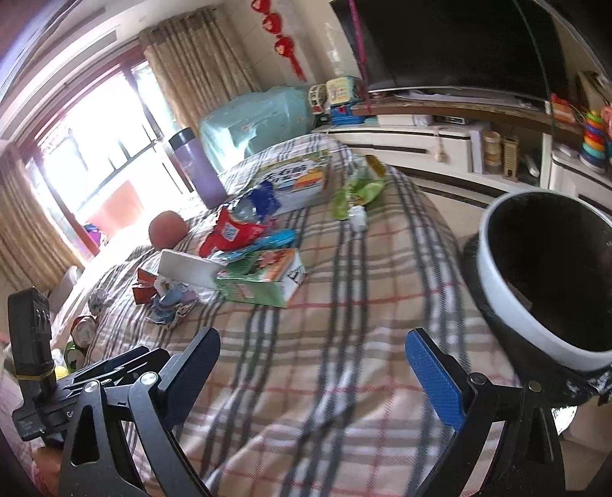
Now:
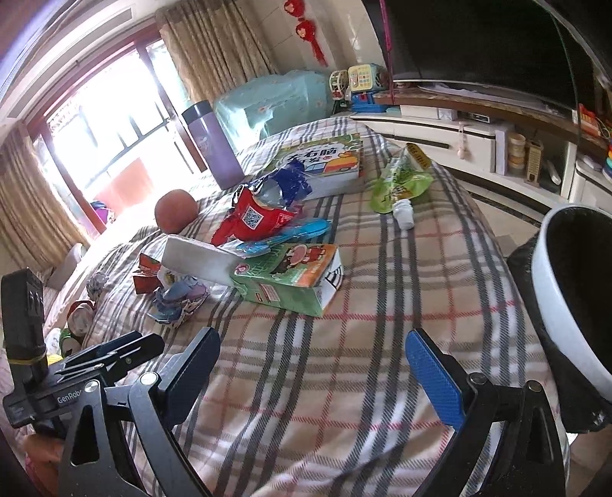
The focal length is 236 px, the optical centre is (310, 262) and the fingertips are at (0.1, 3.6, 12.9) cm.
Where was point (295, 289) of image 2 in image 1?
[262, 284]
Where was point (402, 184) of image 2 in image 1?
[356, 193]
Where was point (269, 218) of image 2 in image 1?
[243, 231]
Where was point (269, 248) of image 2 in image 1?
[243, 255]
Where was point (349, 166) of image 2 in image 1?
[315, 181]
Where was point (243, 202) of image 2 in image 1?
[222, 219]
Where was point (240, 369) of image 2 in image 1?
[223, 355]
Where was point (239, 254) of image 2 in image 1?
[221, 262]
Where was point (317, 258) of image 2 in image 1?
[280, 259]
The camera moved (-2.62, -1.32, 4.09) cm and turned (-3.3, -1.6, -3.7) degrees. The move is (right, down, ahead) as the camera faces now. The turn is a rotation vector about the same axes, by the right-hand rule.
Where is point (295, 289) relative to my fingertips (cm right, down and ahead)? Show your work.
Match in image 1: (262, 284)
Lens distortion: small
Without the rotation = (262, 284) rotated by (3.3, 1.6, 3.7) degrees = (268, 267)
Shift in x = 268 − 295 = -27 px
Pixels from centre = 268 − 310 = -42 px
Depth = (focal length × move right − pixels from centre × move ahead) ÷ shift = (236 × (-2.62) − (-42) × 4.09) ÷ (-27) = (-618.32 − (-171.78)) ÷ (-27) = -446.54 ÷ (-27) = 16.5 cm
Right of the camera = (x − centre x) × depth ÷ focal length = (295 − 310) × 16.5 ÷ 236 = -1.0 cm
Down from the camera = (y − centre y) × depth ÷ focal length = (289 − 262) × 16.5 ÷ 236 = 1.9 cm
Offset = (right, down, depth) − fingertips = (-1.0, 1.9, 16.5) − (0.1, 3.6, 12.9) = (-1.1, -1.7, 3.6) cm
Between the fingers? no
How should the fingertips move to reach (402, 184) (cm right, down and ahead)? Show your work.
Match in image 1: (356, 193)
Lens distortion: too large to triangulate
Estimated depth ≈ 21.9 cm
Right of the camera ≈ 9.4 cm
Down from the camera ≈ -7.9 cm
Offset = (right, down, depth) − fingertips = (9.4, -7.9, 21.9) − (0.1, 3.6, 12.9) = (9.3, -11.5, 9.0) cm
Between the fingers? no
